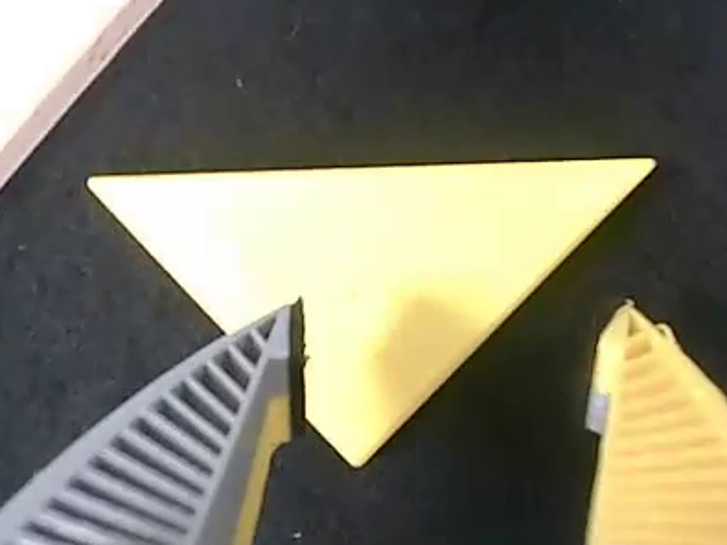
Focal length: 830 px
larger camera distance the surface at column 24, row 531 or the surface at column 492, row 459 - the surface at column 492, row 459
3D distance between the surface at column 415, row 510 and the large yellow triangle at pixel column 376, row 258 - 1.7 in
the surface at column 4, row 8 depth value - 6.3 in
camera range to the large yellow triangle at pixel column 376, row 258 - 5.6 in
the surface at column 705, row 52 depth from viewpoint - 5.5 in
estimated depth of the surface at column 437, row 229 - 5.5 in
depth to the surface at column 415, row 510 - 5.7 in
